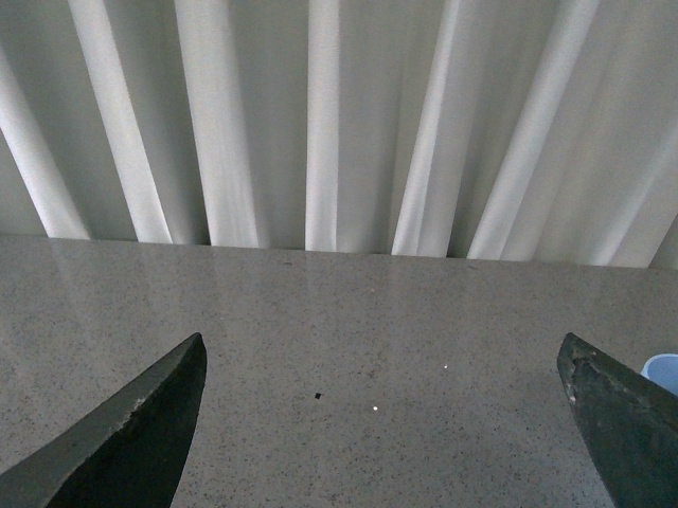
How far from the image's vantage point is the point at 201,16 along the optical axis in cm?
47.5

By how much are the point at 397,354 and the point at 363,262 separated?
19.3 cm

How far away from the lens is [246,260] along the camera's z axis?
25.38 inches

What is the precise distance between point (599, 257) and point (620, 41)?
0.309 m

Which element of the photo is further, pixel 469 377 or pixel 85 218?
pixel 85 218

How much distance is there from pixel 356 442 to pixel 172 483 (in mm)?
331

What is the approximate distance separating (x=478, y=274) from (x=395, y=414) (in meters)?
0.291

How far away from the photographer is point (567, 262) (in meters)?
0.674

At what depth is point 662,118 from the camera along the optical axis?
1.723 ft

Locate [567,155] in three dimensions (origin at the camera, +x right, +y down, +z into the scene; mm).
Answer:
(307, -141, 563)

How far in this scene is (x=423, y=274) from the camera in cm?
62.3

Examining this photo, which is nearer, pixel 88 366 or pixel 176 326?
pixel 88 366

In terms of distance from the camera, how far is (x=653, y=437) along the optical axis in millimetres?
73

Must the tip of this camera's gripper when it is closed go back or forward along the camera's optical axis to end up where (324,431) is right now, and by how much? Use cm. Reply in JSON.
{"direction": "forward", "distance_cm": 29.5}

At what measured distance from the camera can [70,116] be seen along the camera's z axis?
599 millimetres

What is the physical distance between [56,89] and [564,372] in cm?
69.9

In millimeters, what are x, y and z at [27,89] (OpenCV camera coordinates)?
(-411, -226, 554)

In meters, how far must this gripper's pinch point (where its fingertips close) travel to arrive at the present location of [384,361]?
0.387

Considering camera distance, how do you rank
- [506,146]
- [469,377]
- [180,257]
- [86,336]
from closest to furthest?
[469,377]
[86,336]
[506,146]
[180,257]

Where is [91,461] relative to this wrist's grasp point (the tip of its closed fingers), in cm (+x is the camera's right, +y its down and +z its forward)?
(-4.5, 0.8, -4.0)

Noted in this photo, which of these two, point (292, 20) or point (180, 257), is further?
point (180, 257)

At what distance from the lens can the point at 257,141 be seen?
0.584m

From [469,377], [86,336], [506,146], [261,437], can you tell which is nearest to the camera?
[261,437]

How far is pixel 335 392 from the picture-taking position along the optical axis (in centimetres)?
43.6

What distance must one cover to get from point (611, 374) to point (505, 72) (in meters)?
0.538

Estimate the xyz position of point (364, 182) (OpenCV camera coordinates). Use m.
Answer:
(0.039, -0.113, 0.613)

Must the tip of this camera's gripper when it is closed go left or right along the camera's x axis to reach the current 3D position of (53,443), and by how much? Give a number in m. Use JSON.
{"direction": "left", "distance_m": 0.053}
